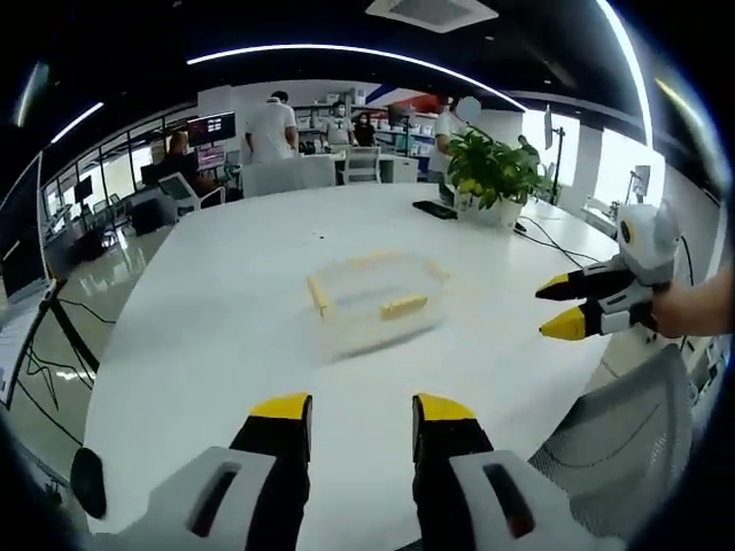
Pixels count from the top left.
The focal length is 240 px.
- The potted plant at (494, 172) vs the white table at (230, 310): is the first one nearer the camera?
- no
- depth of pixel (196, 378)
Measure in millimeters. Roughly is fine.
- approx. 242 mm
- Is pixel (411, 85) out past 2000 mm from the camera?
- yes
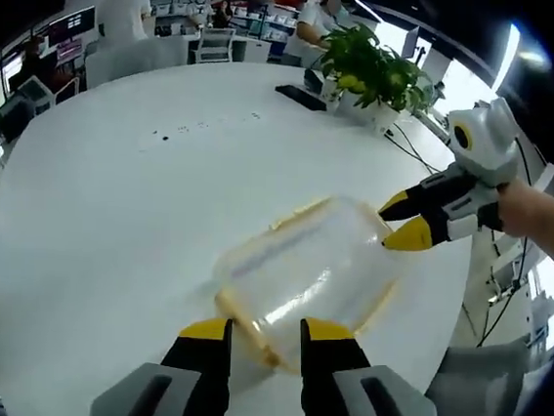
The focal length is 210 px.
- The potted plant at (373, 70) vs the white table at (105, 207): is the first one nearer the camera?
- no
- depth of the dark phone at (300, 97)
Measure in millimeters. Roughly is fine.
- approx. 576 mm
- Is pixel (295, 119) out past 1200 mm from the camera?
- no
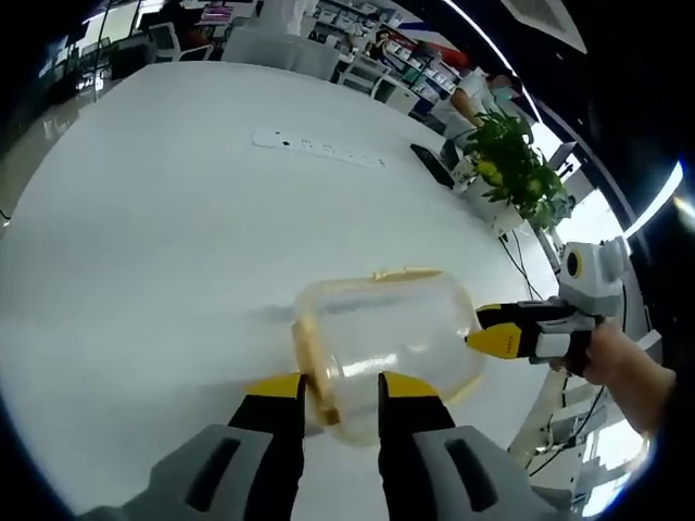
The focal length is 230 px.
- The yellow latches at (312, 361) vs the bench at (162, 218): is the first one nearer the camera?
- yes
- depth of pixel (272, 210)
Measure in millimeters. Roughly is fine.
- approx. 243 mm
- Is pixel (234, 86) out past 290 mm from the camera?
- yes
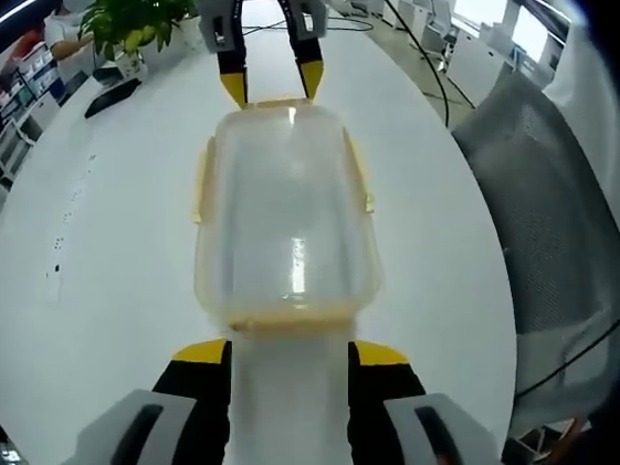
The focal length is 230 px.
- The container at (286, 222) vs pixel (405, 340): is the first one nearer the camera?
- no
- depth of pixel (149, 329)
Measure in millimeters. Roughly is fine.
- approx. 164 mm
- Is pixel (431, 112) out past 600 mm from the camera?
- no
